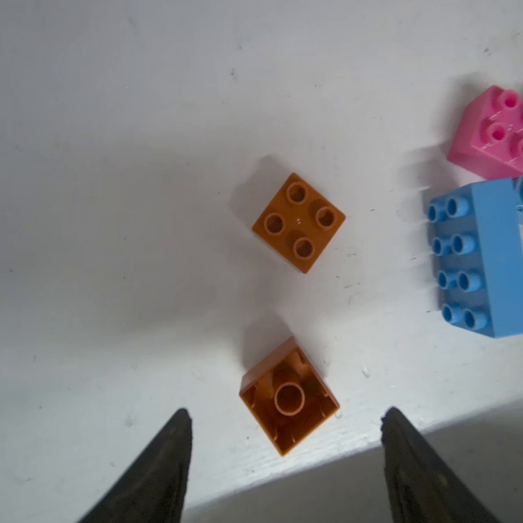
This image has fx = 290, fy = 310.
To crop away whatever lies beyond the blue brick at (474, 231), on the side opposite the studs-up brown brick at (300, 220), which edge of the image would you trim, right or left? -> right
If grasping right here misses the blue brick at (474, 231), should the retry be further to the right or left in the camera view? -> right
